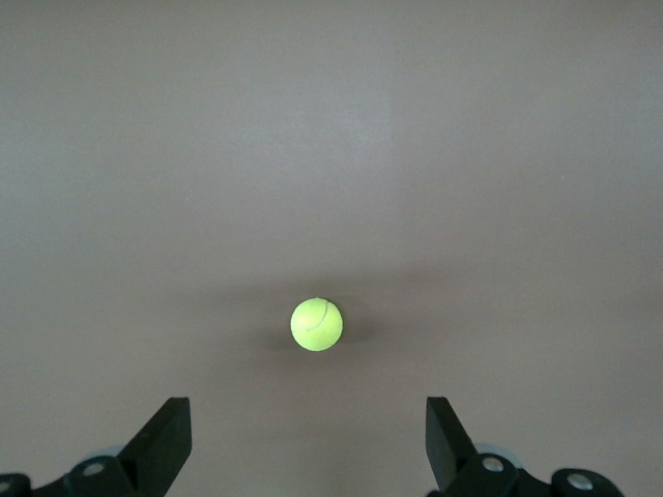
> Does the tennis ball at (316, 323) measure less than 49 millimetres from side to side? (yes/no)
no
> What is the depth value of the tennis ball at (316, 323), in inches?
Close to 20.1 inches.
